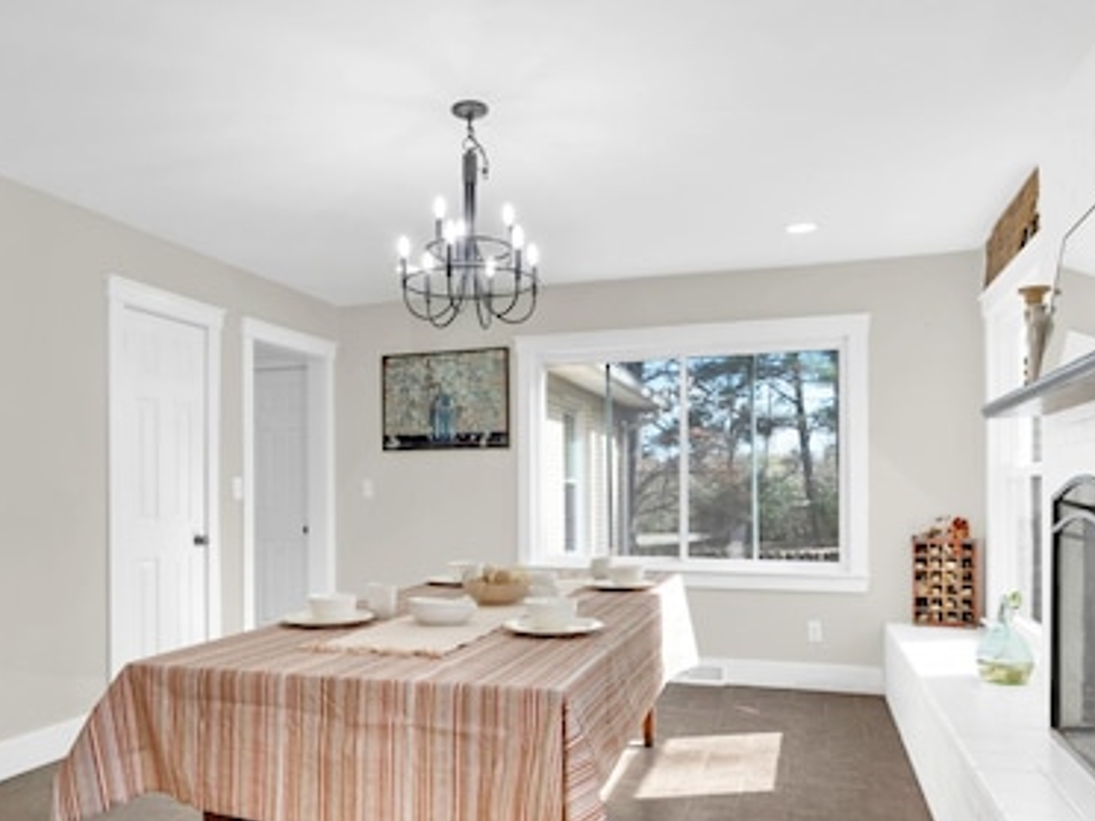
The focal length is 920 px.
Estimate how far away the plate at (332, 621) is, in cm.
254.9
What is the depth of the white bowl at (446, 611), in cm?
250.2
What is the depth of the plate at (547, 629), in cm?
238.9
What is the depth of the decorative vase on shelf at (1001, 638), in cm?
349.8
